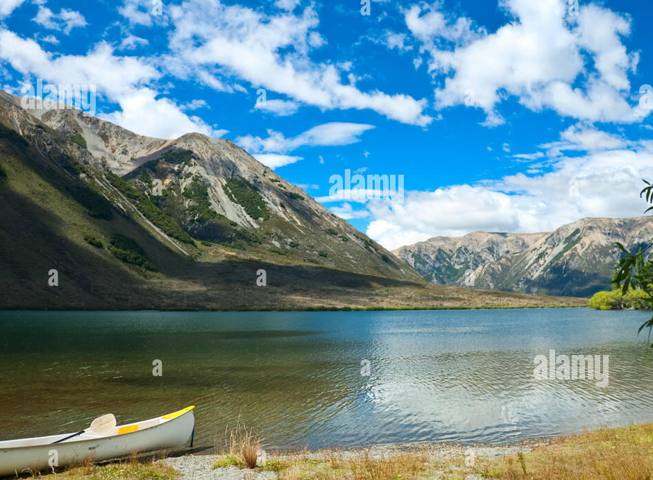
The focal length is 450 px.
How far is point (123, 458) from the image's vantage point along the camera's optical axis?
54.8 ft

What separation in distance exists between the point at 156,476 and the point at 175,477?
521 millimetres

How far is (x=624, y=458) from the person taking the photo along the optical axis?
1248 centimetres

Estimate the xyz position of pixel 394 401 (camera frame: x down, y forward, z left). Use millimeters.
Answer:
(9845, 27647, -4266)

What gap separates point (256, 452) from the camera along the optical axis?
15.1 metres

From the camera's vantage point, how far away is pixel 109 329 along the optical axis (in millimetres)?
73148

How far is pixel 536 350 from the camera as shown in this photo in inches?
2061

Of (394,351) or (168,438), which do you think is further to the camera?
(394,351)

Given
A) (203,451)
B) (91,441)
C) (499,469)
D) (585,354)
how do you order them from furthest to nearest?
(585,354), (203,451), (91,441), (499,469)

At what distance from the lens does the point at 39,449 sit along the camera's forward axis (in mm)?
14804

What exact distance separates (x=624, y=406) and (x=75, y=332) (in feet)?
218

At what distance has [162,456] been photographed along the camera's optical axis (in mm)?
17144

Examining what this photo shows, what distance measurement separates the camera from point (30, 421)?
75.7 feet

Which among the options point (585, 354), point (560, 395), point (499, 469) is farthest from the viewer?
point (585, 354)

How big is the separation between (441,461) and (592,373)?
27.9 metres

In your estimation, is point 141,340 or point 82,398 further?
point 141,340

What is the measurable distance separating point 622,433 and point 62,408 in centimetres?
2692

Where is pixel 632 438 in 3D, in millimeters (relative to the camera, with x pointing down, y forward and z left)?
(7146, 15570, -11053)

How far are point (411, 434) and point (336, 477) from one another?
10.1 metres

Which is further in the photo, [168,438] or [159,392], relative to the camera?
[159,392]

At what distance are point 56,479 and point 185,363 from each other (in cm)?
2909

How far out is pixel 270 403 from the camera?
89.8 feet

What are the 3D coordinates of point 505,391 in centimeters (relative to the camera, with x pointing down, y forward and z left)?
(1016, 2973, -1213)
